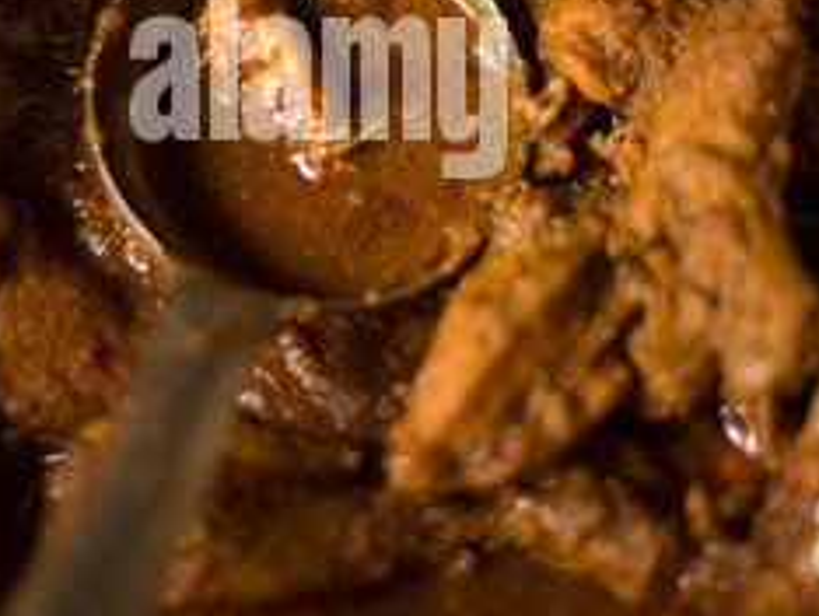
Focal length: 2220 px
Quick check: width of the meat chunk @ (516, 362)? approx. 1.7 inches
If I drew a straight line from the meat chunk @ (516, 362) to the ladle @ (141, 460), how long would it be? approx. 3.9 inches
